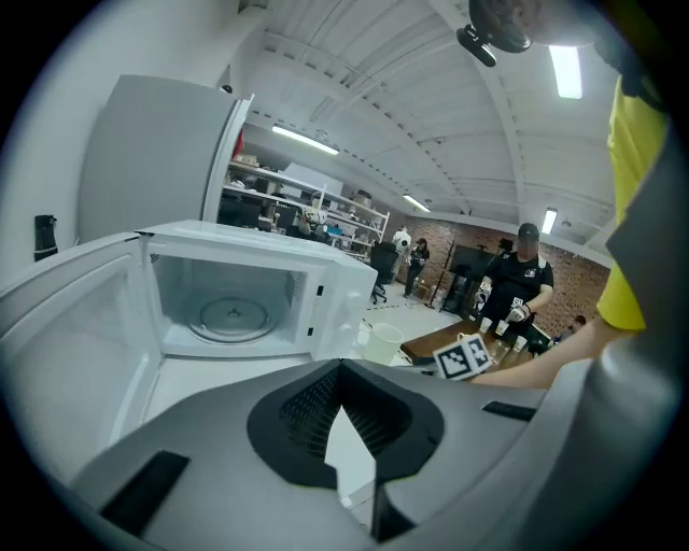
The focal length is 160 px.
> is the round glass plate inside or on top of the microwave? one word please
inside
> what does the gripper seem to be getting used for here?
a task with the open microwave
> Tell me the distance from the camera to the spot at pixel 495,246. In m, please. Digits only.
3.32
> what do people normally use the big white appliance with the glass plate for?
it's normally used for heating up food and drinks.
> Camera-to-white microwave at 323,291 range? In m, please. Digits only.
0.34
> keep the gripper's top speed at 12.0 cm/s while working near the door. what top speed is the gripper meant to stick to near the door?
12.0 cm/s
